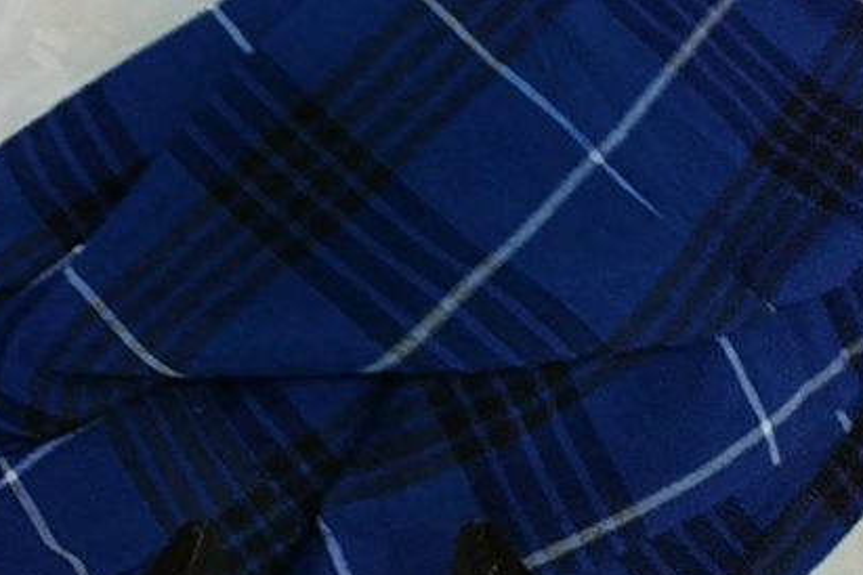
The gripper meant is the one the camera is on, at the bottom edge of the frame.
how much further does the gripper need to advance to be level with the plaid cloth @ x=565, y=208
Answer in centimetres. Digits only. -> 10.5
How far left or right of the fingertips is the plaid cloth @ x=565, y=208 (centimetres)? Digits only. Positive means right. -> 6.1
